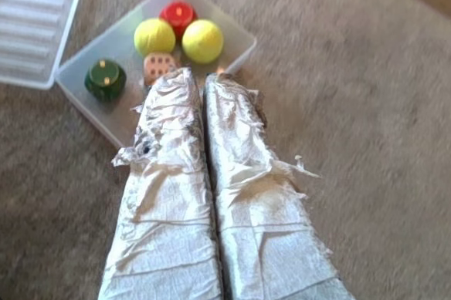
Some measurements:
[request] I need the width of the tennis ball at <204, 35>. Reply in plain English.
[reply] The breadth of the tennis ball at <204, 35> is about 64 mm.
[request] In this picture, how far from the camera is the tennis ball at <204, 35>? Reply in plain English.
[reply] From the lens, the tennis ball at <204, 35> is about 769 mm away.
